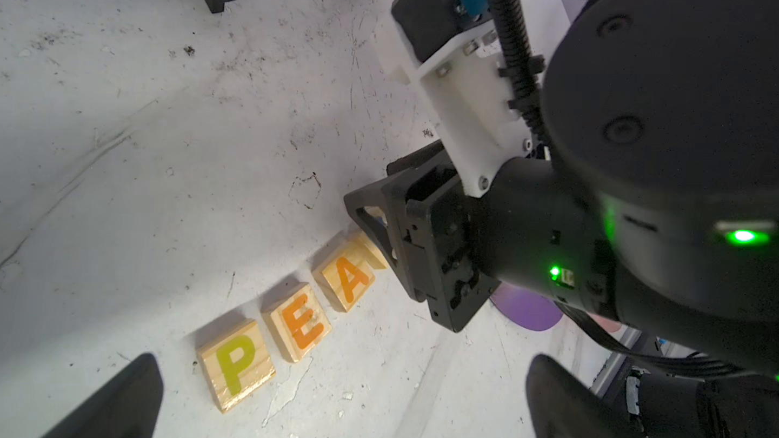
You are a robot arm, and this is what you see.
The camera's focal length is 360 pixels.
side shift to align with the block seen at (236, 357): 57 mm left
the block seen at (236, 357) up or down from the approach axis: down
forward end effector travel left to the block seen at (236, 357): 61 mm
